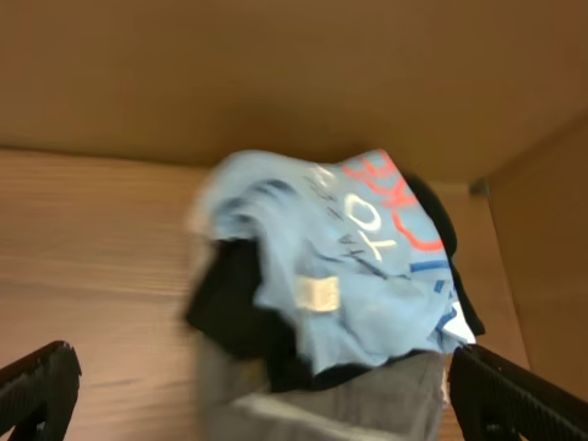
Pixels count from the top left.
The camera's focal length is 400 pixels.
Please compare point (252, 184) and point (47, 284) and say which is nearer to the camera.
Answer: It's point (252, 184).
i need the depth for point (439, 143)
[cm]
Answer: That's 52.2 centimetres.
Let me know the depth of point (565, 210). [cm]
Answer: Roughly 51.0 centimetres.
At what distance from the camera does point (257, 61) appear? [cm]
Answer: The camera is 35.6 centimetres from point (257, 61).
